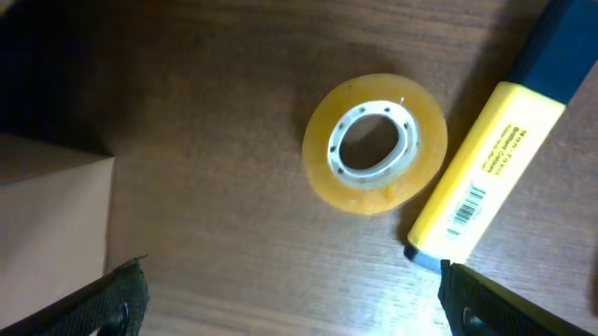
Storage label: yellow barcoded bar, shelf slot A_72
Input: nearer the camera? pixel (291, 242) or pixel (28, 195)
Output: pixel (28, 195)
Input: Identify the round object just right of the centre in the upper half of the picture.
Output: It is a roll of yellowish tape.
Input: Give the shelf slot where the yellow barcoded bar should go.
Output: The yellow barcoded bar should go in shelf slot A_72.
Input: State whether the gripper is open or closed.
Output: Open
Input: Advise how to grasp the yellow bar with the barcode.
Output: Grip across its narrow width
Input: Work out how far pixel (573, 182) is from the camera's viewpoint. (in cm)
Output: 13.5 cm
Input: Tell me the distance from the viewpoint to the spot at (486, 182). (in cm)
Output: 12.2 cm
